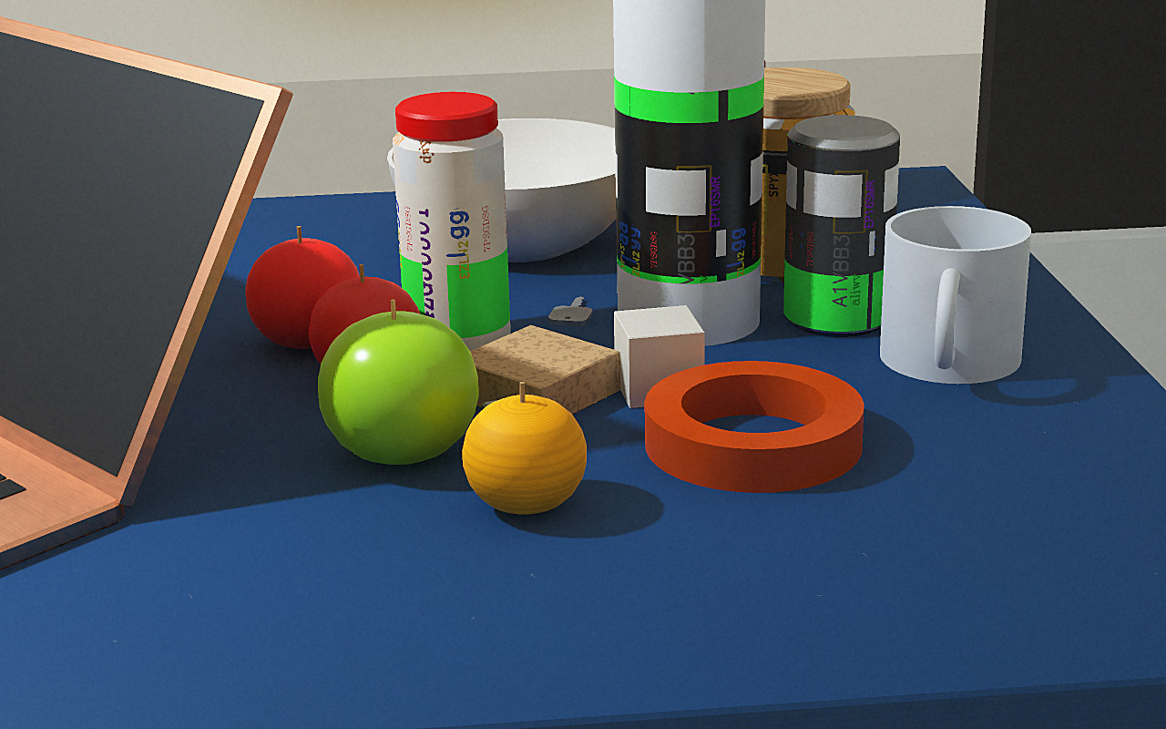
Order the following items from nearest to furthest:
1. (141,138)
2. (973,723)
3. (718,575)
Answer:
(973,723), (718,575), (141,138)

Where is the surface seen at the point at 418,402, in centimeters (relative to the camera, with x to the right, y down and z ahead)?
(-8.2, 1.9, 90.3)

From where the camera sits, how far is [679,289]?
1074 mm

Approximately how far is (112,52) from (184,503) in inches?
10.17

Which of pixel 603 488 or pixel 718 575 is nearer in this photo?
pixel 718 575

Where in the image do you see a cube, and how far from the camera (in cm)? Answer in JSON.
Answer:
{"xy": [655, 347], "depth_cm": 99.3}

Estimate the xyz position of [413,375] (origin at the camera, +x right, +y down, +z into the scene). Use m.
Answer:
(-0.084, 0.006, 0.902)

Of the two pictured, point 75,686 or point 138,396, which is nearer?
point 75,686

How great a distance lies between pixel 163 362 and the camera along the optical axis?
893 mm

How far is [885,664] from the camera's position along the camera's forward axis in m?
0.757

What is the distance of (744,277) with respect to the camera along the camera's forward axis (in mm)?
1084

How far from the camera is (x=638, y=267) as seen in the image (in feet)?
3.550

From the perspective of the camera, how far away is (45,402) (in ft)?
3.090

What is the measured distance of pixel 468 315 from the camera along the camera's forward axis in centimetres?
105.5

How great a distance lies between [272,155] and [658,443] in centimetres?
401.3

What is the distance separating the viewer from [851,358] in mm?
1065

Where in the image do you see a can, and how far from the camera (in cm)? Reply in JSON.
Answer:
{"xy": [838, 222], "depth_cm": 106.4}

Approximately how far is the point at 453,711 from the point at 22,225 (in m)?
0.426

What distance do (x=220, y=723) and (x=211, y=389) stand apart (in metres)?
0.347
